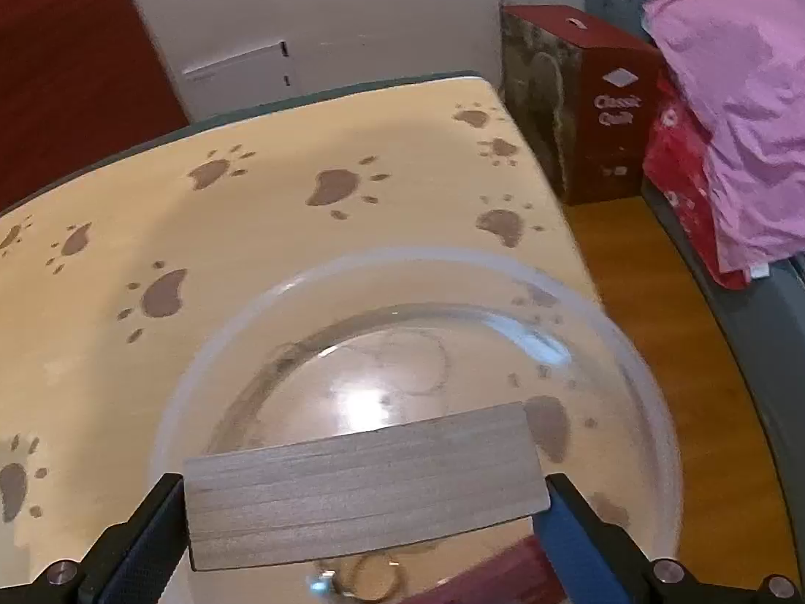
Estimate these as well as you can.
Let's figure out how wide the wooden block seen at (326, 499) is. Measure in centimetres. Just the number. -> 3
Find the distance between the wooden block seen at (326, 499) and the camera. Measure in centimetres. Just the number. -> 10
